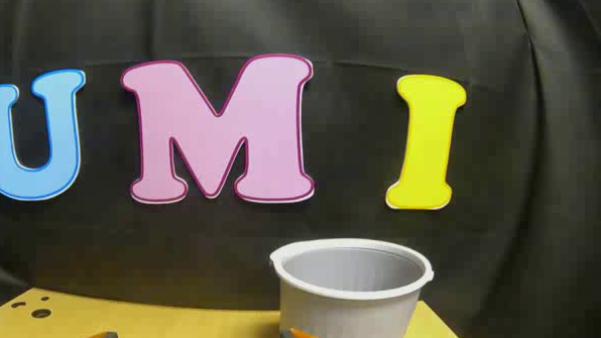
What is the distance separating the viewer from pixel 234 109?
0.56m

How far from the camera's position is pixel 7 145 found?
1.533 ft

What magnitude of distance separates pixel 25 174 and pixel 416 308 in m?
0.95

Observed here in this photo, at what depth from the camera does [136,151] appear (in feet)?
1.80

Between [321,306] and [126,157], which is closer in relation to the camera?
[321,306]

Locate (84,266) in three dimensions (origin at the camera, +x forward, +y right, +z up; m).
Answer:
(0.562, -0.466, -0.246)

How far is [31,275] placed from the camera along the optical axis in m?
0.54

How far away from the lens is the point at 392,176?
63.5 centimetres

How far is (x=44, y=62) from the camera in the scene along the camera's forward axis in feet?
1.56

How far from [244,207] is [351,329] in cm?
34.5

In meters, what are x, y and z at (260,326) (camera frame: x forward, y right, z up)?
(0.590, -0.063, -0.364)

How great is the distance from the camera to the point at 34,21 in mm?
451

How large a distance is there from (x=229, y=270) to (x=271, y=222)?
146mm

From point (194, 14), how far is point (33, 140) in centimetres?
43.9

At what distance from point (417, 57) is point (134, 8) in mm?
581

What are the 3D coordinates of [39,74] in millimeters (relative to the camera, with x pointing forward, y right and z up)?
(474, -507, 244)

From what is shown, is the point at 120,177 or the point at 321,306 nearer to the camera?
the point at 321,306

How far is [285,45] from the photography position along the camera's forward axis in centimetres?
57.3

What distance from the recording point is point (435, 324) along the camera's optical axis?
1.938ft

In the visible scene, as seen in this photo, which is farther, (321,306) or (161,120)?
(161,120)

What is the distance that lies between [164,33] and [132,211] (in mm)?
405
